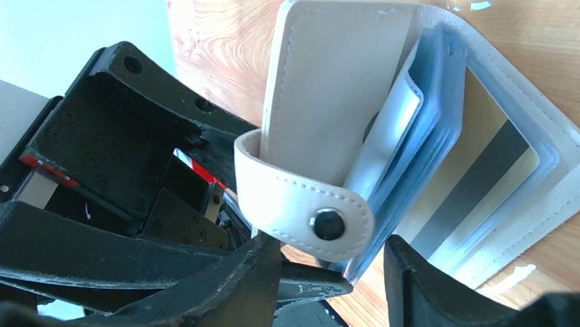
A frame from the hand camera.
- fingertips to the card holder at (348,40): 7.2 centimeters.
